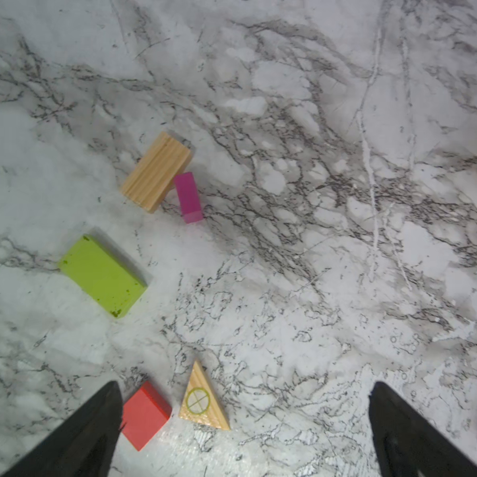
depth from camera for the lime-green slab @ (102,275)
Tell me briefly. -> The distance from the camera to the lime-green slab @ (102,275) is 20.3 centimeters.
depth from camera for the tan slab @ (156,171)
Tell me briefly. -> The distance from the camera to the tan slab @ (156,171) is 21.9 centimeters.
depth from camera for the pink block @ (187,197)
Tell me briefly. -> The distance from the camera to the pink block @ (187,197) is 20.4 centimeters.
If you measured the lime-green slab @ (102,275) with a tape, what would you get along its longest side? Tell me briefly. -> The estimate for the length of the lime-green slab @ (102,275) is 6.2 centimeters.
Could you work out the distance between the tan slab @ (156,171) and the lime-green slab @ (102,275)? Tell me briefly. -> The Euclidean distance from the tan slab @ (156,171) to the lime-green slab @ (102,275) measures 8.8 centimeters.
